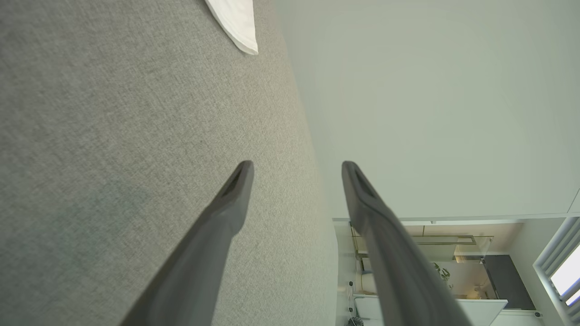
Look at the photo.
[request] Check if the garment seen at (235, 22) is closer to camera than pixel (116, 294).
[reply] No.
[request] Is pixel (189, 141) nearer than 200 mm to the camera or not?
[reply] Yes.
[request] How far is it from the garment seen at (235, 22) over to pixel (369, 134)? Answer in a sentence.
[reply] The garment seen at (235, 22) and pixel (369, 134) sit about 670 mm from each other.
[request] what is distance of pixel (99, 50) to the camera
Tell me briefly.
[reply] The camera depth at pixel (99, 50) is 93 mm.
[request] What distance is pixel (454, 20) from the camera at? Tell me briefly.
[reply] The camera depth at pixel (454, 20) is 530 mm.
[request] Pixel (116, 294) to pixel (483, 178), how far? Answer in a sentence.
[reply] A straight line from pixel (116, 294) to pixel (483, 178) would be 978 mm long.
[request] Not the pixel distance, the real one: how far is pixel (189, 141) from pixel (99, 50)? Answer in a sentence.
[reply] In the real scene, pixel (189, 141) and pixel (99, 50) are separated by 60 mm, point to point.
